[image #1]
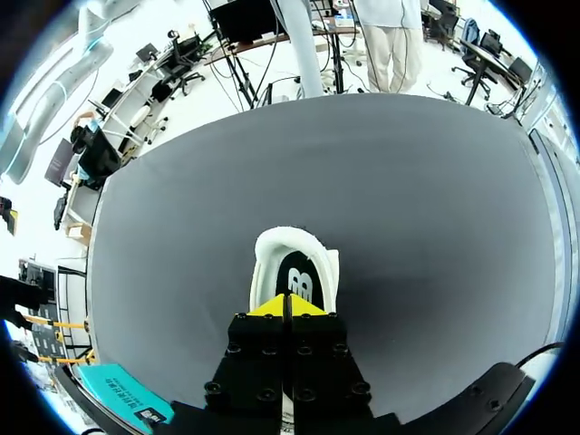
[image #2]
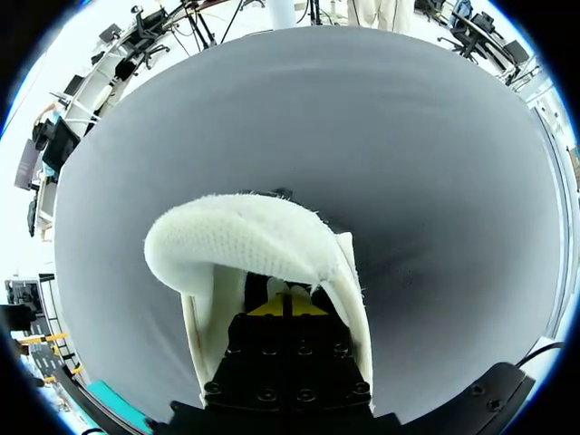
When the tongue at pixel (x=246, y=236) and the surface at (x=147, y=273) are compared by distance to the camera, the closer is the tongue at pixel (x=246, y=236).
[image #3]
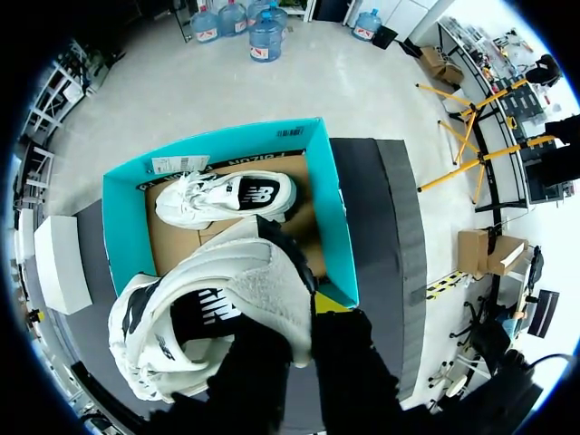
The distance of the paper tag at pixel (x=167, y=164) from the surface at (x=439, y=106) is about 253 centimetres.
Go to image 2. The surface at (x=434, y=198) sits 13 centimetres from the camera.
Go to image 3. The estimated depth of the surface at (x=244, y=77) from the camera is 113 centimetres.
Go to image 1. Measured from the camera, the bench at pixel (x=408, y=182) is 25 centimetres away.
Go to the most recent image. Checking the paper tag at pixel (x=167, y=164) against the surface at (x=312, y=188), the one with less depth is the paper tag at pixel (x=167, y=164).
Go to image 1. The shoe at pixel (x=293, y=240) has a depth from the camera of 15 centimetres.
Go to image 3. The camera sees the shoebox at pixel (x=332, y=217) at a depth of 30 centimetres.
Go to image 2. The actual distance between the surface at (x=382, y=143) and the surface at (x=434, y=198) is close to 7 centimetres.
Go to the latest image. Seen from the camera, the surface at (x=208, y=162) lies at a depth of 31 centimetres.
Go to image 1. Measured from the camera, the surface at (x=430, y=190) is 24 centimetres away.
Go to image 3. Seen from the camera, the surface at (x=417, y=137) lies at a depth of 137 centimetres.
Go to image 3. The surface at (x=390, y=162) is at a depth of 44 centimetres.
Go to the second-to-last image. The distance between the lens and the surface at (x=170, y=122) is 18 centimetres.
